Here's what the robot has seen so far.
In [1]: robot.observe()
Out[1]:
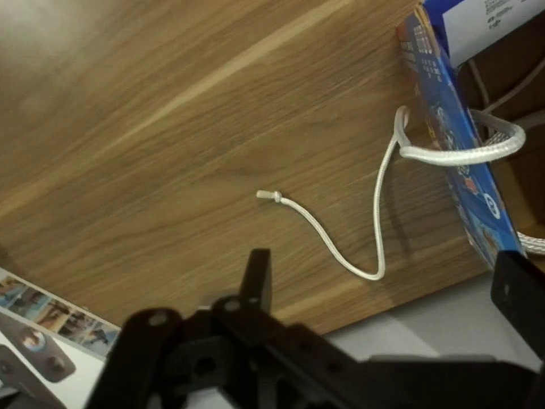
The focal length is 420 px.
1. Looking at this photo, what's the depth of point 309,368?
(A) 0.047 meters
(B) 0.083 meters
B
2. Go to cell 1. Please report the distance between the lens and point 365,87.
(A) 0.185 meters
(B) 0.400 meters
B
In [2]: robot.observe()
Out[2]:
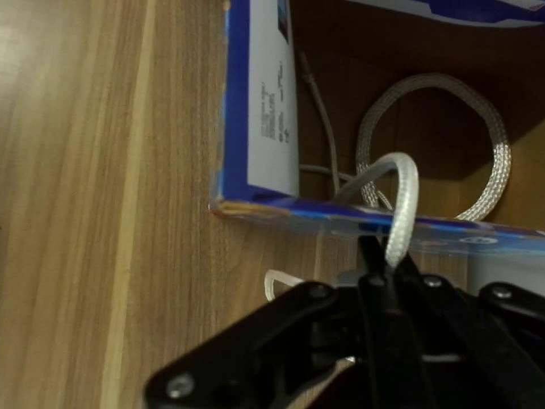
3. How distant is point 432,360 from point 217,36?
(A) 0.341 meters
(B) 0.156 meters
A
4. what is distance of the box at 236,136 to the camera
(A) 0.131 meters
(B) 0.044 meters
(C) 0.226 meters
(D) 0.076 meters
A
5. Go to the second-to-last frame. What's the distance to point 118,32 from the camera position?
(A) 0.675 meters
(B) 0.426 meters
B
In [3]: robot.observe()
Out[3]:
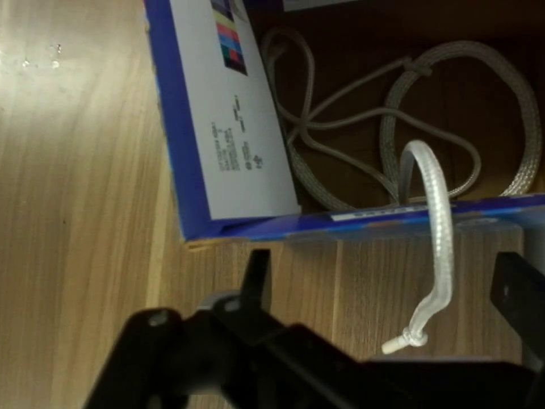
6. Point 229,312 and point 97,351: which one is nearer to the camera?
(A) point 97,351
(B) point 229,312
B
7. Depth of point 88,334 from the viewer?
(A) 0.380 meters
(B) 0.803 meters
A
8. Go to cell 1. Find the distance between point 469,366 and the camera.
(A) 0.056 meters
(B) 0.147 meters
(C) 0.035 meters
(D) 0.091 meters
D
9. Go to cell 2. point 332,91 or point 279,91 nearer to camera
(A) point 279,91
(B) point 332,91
A
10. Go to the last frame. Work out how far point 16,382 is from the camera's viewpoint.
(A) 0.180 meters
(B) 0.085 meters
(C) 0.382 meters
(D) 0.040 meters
C
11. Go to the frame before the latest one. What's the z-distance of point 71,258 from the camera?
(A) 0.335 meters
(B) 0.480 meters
A
